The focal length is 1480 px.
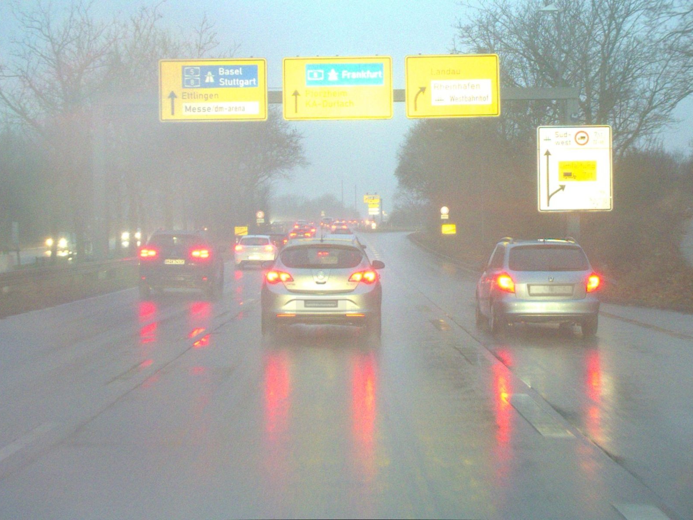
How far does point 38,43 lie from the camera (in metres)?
46.5

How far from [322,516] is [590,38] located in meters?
17.3

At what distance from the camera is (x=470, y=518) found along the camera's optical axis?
4724cm

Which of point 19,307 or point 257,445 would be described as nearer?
point 19,307

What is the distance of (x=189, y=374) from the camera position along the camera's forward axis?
156 feet

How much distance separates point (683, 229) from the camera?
1850 inches

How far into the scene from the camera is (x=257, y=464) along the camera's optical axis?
4740cm

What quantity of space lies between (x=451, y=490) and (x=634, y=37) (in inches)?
606

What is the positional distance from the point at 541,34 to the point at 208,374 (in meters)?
15.1

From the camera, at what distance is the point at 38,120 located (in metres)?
46.6

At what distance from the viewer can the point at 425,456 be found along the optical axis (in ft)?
156

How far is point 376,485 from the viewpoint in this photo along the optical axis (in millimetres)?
47381

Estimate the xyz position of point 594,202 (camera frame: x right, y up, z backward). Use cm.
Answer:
(793, 184, -4743)

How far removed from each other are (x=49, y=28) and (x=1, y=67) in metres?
9.58

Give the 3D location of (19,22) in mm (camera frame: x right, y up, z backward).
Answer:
(-10191, 7341, -46171)

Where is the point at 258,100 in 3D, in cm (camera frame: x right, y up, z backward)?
(-281, 506, -4730)

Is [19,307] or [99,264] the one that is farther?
[99,264]

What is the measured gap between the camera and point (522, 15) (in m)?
46.9

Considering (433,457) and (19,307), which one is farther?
(433,457)

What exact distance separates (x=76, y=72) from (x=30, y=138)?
252 cm

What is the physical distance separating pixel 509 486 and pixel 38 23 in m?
20.7
